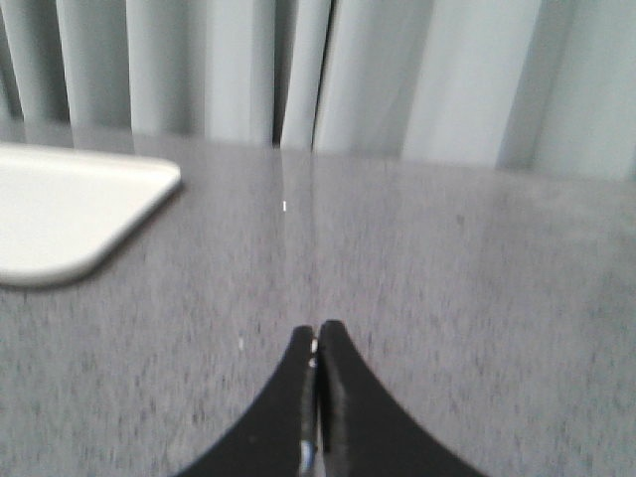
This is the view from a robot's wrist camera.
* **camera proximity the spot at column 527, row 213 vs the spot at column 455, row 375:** The spot at column 455, row 375
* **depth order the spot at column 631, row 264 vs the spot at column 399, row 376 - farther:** The spot at column 631, row 264
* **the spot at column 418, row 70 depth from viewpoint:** 59.9 centimetres
